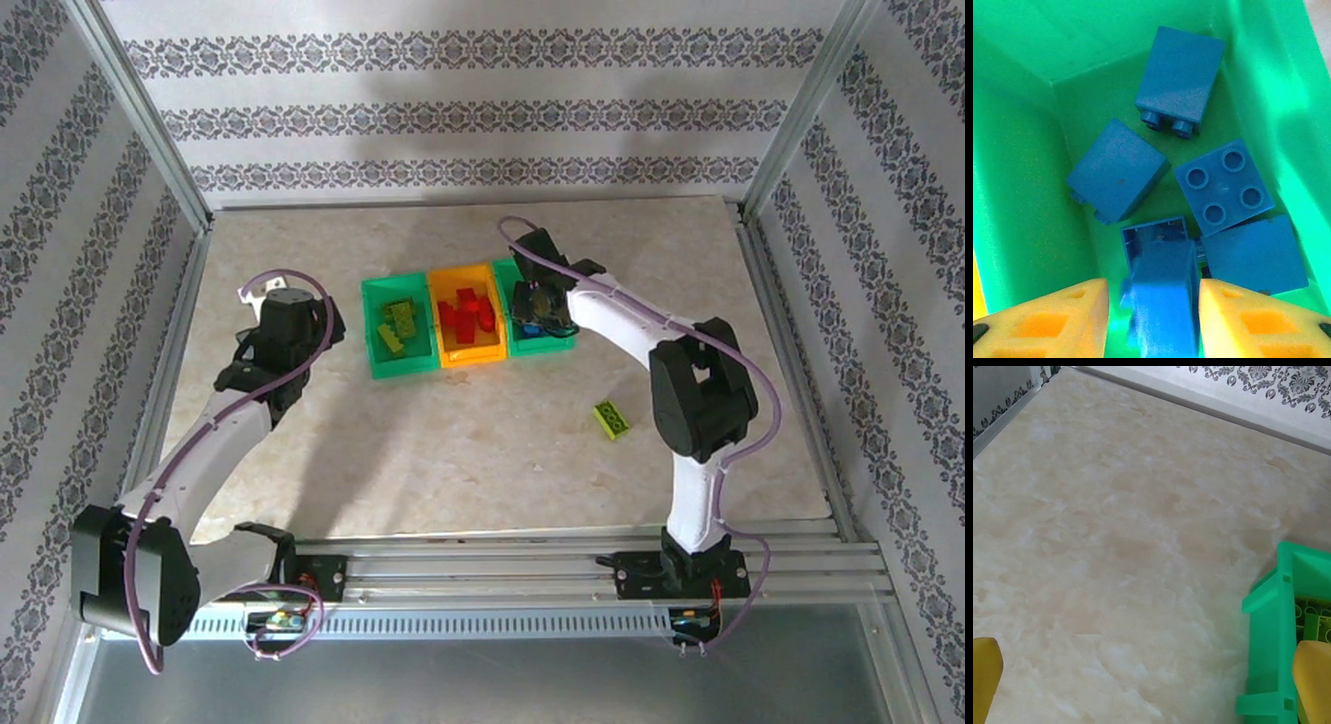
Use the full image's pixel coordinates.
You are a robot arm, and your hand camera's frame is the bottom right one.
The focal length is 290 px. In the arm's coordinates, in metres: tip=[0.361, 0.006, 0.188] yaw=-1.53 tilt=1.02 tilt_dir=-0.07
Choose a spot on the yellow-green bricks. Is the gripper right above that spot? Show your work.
Yellow-green bricks: at (1325, 627)
Where the gripper would land: (1111, 699)
Error right in the picture ≈ 0.181 m
Error up in the picture ≈ 0.056 m
Picture right, in the arm's axes = (cos(yaw), sin(yaw)) = (cos(-1.53), sin(-1.53)) = (0.041, -0.999)
Picture up, in the arm's axes = (-sin(yaw), cos(yaw)) = (0.999, 0.041)
Move = error right × picture right + error up × picture up = 0.181 × (0.041, -0.999) + 0.056 × (0.999, 0.041) = (0.063, -0.179) m
Goal = tip + move = (0.361, 0.006) + (0.063, -0.179) = (0.424, -0.173) m
Length of the move = √(0.063² + (-0.179)²) = 0.190 m
Lined up (within 0.02 m)? 0.190 ≥ 0.02, so no
